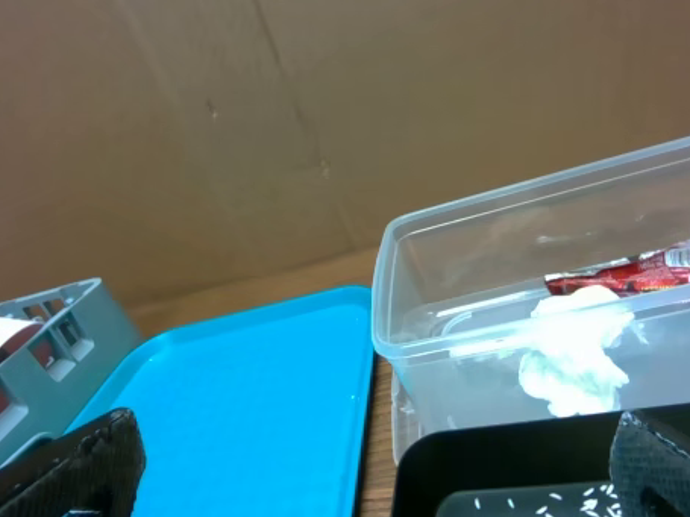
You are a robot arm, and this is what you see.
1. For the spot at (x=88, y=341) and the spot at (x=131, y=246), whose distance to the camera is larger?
The spot at (x=131, y=246) is more distant.
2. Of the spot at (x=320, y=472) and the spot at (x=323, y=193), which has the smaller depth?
The spot at (x=320, y=472) is closer to the camera.
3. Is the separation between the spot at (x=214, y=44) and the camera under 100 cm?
Yes.
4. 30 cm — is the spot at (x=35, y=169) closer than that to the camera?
No.
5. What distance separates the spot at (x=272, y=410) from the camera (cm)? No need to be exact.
Depth: 41 cm.
